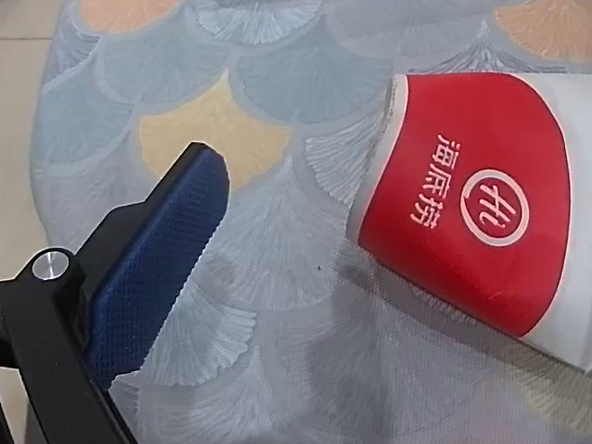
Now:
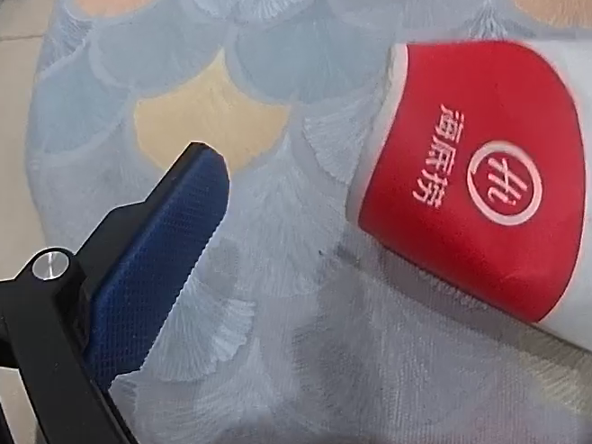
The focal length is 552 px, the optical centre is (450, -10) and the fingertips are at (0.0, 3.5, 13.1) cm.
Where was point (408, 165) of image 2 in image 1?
[405, 189]
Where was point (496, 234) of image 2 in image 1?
[486, 255]
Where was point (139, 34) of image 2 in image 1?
[143, 51]
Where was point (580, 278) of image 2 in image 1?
[563, 297]
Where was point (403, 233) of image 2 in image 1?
[399, 252]
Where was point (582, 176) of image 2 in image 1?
[567, 202]
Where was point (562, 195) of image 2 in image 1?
[548, 220]
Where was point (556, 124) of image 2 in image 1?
[544, 153]
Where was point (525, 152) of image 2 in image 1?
[515, 179]
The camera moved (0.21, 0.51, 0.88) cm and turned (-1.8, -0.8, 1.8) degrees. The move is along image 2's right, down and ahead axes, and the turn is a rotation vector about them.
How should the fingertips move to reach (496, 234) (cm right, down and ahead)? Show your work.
In image 1: (486, 255)
Lens distortion: too large to triangulate
Estimated depth ~ 11.4 cm
Right of the camera ~ 1.0 cm
Down from the camera ~ 5.4 cm
Offset = (right, down, depth) - fingertips = (1.0, 5.4, 11.4) - (0.0, 3.5, 13.1) = (1.0, 1.9, -1.7) cm
Between the fingers? maybe
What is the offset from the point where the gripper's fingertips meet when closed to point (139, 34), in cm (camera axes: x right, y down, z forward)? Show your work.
In image 1: (143, 51)
Lens distortion: too large to triangulate
Estimated depth ~ 19.9 cm
Right of the camera ~ -12.7 cm
Down from the camera ~ 1.8 cm
Offset = (right, down, depth) - fingertips = (-12.7, 1.8, 19.9) - (0.0, 3.5, 13.1) = (-12.7, -1.7, 6.8) cm
Between the fingers? no
